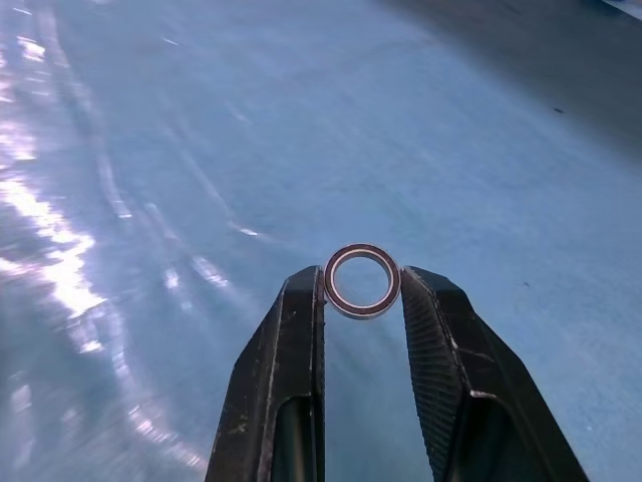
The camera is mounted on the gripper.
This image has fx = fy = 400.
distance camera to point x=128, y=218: 16.6 cm
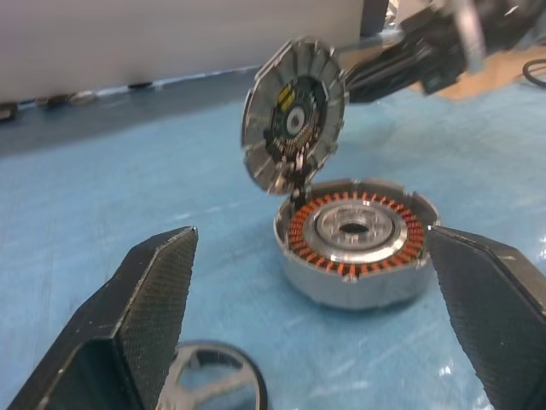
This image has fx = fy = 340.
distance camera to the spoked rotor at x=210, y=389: 14.6 cm
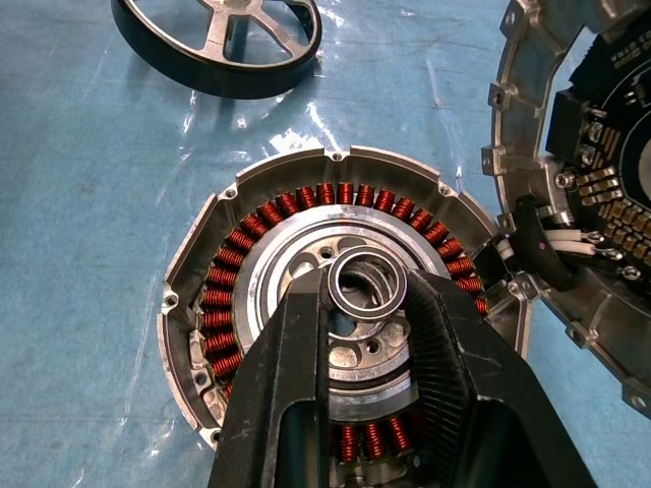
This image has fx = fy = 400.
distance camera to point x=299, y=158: 11.6 cm
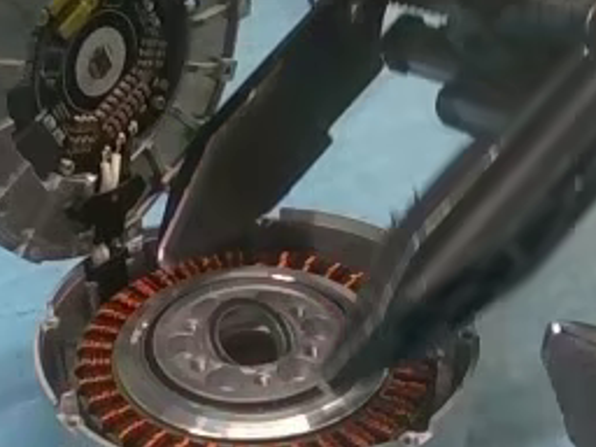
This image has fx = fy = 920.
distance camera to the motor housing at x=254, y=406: 18.1 cm
